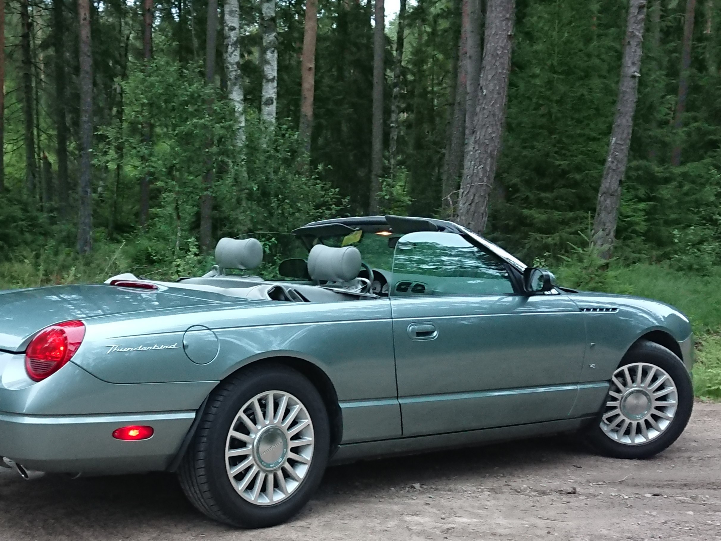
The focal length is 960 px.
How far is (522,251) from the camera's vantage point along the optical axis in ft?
69.6

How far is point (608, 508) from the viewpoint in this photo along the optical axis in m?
5.08

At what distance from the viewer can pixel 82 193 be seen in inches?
955

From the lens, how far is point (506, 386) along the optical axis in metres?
5.61

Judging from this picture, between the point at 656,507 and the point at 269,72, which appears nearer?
the point at 656,507

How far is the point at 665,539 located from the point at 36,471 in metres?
2.97

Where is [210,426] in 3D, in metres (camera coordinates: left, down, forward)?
(0.69, 0.72, 4.40)

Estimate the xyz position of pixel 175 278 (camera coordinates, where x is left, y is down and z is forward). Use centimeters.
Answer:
(274, 12, 1420)

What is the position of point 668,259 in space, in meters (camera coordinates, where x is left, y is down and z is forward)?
(-6.80, -0.25, 21.03)

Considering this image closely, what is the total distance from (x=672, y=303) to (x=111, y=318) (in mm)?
12827

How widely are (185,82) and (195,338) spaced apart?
12.6 meters

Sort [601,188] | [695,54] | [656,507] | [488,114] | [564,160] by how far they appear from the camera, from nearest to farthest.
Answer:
[656,507]
[488,114]
[601,188]
[564,160]
[695,54]

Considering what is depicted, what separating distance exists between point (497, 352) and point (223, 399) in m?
1.81

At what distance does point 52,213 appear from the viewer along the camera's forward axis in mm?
27147

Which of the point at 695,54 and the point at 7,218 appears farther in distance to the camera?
the point at 695,54

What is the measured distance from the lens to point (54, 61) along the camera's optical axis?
31660 mm

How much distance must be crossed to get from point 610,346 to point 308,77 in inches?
809

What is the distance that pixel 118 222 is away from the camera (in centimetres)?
3676

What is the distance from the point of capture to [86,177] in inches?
961

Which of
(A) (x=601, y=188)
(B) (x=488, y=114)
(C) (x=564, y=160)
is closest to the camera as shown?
(B) (x=488, y=114)

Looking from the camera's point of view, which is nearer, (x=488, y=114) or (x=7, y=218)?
(x=488, y=114)

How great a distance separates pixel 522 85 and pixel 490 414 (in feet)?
58.8

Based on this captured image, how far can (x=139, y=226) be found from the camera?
3020 cm
